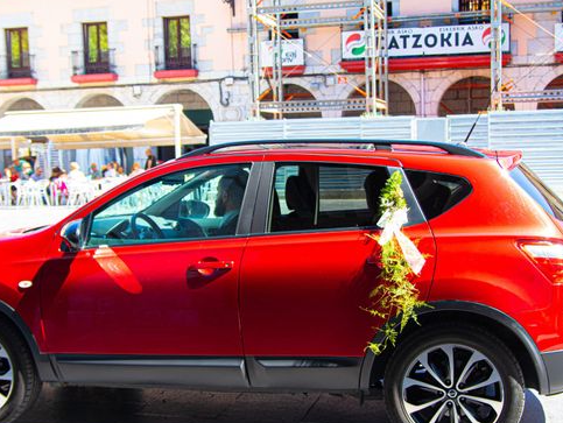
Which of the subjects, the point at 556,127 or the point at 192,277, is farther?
the point at 556,127

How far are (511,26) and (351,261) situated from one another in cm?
2228

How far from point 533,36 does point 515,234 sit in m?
22.1

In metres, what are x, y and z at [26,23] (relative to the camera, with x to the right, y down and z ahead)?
(-9.11, -6.69, 28.64)

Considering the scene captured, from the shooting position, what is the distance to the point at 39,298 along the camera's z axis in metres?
4.36

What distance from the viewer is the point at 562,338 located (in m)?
3.81

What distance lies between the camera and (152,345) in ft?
13.8

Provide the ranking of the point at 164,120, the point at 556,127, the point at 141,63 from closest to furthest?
the point at 556,127
the point at 164,120
the point at 141,63

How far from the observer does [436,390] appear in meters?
3.94

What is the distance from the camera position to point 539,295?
379 centimetres

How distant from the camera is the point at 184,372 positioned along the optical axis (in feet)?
13.7

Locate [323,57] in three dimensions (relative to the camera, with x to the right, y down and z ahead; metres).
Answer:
(1.37, -5.02, 26.04)

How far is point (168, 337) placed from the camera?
13.7 ft

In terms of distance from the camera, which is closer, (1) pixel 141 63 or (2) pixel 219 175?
(2) pixel 219 175

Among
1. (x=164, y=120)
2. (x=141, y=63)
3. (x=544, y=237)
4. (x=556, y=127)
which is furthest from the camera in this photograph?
(x=141, y=63)

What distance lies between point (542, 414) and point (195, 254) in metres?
2.24

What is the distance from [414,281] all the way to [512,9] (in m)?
20.3

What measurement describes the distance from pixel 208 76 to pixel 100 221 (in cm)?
2322

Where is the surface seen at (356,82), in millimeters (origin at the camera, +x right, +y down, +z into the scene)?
(2412, -4179, 25751)

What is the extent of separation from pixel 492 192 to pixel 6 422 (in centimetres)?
295

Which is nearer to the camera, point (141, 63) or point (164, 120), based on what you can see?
point (164, 120)

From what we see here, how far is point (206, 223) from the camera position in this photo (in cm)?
432

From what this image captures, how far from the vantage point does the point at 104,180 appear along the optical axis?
2268 centimetres
